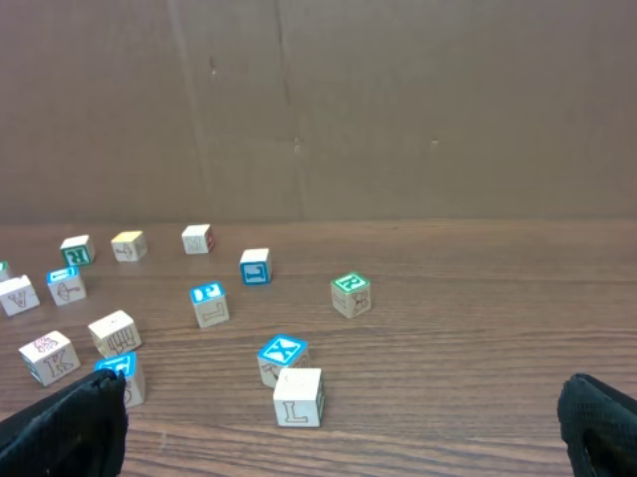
If I nudge the pale wooden cube near column 49, row 357 away from the blue-faced cube near column 283, row 353, which way does it travel in the photo, left or right?
Answer: left
Which side of the pale wooden cube near column 49, row 357 needs a block so the blue-faced cube near column 283, row 353 can't slide sideways into it, left or right, from the camera's view?
Answer: right
